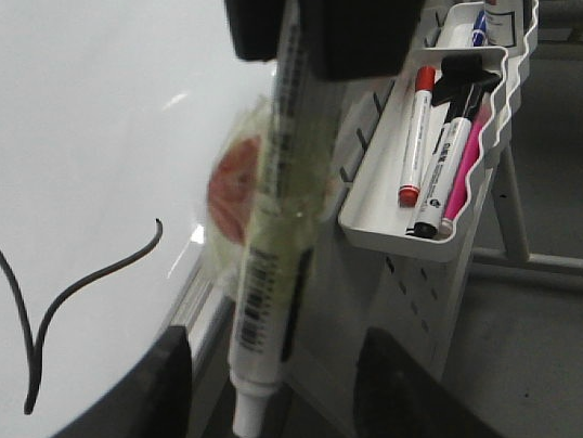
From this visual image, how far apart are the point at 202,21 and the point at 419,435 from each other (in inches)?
8.99

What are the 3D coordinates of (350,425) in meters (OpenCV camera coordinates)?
(0.046, 0.161, 0.424)

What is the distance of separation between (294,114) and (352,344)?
0.353 meters

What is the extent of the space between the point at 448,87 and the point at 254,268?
1.291 feet

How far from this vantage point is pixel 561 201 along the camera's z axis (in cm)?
109.6

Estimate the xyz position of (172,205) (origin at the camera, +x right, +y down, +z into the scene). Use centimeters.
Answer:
(-5.0, -0.6, 22.1)

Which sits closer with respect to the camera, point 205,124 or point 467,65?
point 205,124

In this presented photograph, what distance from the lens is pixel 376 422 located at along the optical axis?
0.329 feet

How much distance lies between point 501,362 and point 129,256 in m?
0.907

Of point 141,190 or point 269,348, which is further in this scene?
point 141,190

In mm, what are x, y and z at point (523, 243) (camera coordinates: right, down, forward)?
(405, 42, 953)

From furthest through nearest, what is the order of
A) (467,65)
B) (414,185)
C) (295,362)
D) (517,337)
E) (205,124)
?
1. (517,337)
2. (467,65)
3. (414,185)
4. (295,362)
5. (205,124)

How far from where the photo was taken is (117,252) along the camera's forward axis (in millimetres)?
207

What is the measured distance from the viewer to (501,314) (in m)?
1.016

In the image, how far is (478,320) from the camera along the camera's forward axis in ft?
3.358

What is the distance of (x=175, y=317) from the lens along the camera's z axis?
8.14 inches

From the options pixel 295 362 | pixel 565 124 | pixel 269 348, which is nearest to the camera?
pixel 269 348

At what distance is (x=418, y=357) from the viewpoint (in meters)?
0.570

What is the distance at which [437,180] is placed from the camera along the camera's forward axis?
1.255ft

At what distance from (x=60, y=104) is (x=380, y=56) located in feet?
0.551

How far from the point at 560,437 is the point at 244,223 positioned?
941mm

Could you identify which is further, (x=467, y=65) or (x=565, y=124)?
(x=565, y=124)

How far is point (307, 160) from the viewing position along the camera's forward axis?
101 mm
